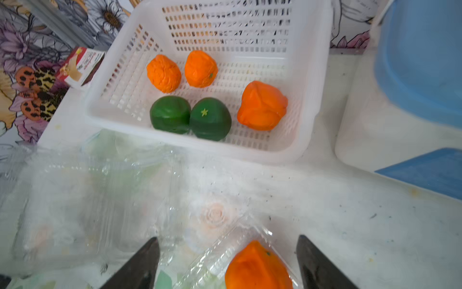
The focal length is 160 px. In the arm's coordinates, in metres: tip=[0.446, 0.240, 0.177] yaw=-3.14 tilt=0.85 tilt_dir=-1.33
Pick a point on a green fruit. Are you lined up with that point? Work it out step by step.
Green fruit: at (210, 116)
Spot straight below the gripper: (255, 225)
Gap right in the picture ≈ -0.056 m
Gap up in the picture ≈ 0.148 m
Picture right, in the arm's axes = (cos(yaw), sin(yaw)) = (cos(-3.14), sin(-3.14)) = (-1.000, -0.002)
Picture up, in the arm's axes = (-sin(yaw), cos(yaw)) = (0.002, -1.000)
Move = gap right × picture right + gap up × picture up = -0.056 × (-1.000, -0.002) + 0.148 × (0.002, -1.000) = (0.056, -0.148) m
Target = tip + move = (0.446, 0.240) + (0.056, -0.148) = (0.502, 0.092) m
Length of the move = √(0.056² + (-0.148)²) = 0.158 m
Lined up (within 0.02 m)? 0.158 ≥ 0.02, so no
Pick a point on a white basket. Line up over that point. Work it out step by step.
White basket: at (265, 39)
Spot straight below the gripper: (255, 225)
Gap right in the picture ≈ 0.038 m
Gap up in the picture ≈ 0.313 m
Picture right, in the arm's axes = (cos(yaw), sin(yaw)) = (cos(-3.14), sin(-3.14)) = (-1.000, -0.002)
Picture up, in the arm's axes = (-sin(yaw), cos(yaw)) = (0.002, -1.000)
Move = gap right × picture right + gap up × picture up = 0.038 × (-1.000, -0.002) + 0.313 × (0.002, -1.000) = (-0.037, -0.313) m
Target = tip + move = (0.446, 0.240) + (-0.037, -0.313) = (0.409, -0.073) m
Length of the move = √((-0.037)² + (-0.313)²) = 0.315 m
Already lined up (within 0.02 m)? 0.315 ≥ 0.02, so no
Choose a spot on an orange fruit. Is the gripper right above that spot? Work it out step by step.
Orange fruit: at (201, 69)
Spot straight below the gripper: (255, 225)
Gap right in the picture ≈ -0.085 m
Gap up in the picture ≈ 0.254 m
Picture right, in the arm's axes = (cos(yaw), sin(yaw)) = (cos(-3.14), sin(-3.14)) = (-1.000, -0.002)
Picture up, in the arm's axes = (-sin(yaw), cos(yaw)) = (0.002, -1.000)
Move = gap right × picture right + gap up × picture up = -0.085 × (-1.000, -0.002) + 0.254 × (0.002, -1.000) = (0.086, -0.254) m
Target = tip + move = (0.446, 0.240) + (0.086, -0.254) = (0.532, -0.014) m
Length of the move = √(0.086² + (-0.254)²) = 0.268 m
Lined up (within 0.02 m)? 0.268 ≥ 0.02, so no
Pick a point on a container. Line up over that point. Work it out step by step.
Container: at (400, 137)
Spot straight below the gripper: (255, 225)
Gap right in the picture ≈ 0.132 m
Gap up in the picture ≈ 0.071 m
Picture right, in the arm's axes = (cos(yaw), sin(yaw)) = (cos(-3.14), sin(-3.14)) = (-1.000, -0.002)
Picture up, in the arm's axes = (-sin(yaw), cos(yaw)) = (0.002, -1.000)
Move = gap right × picture right + gap up × picture up = 0.132 × (-1.000, -0.002) + 0.071 × (0.002, -1.000) = (-0.132, -0.071) m
Target = tip + move = (0.446, 0.240) + (-0.132, -0.071) = (0.314, 0.169) m
Length of the move = √((-0.132)² + (-0.071)²) = 0.150 m
Already lined up (within 0.02 m)? 0.150 ≥ 0.02, so no
